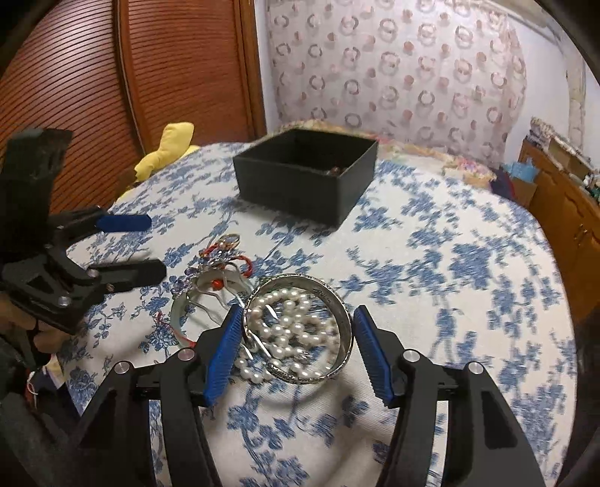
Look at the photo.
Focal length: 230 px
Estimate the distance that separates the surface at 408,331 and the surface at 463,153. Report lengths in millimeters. Just about 2111 millimeters.
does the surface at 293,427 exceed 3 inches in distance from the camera yes
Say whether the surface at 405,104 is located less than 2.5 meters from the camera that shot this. yes
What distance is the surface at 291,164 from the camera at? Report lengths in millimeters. Its depth is about 330 millimeters.
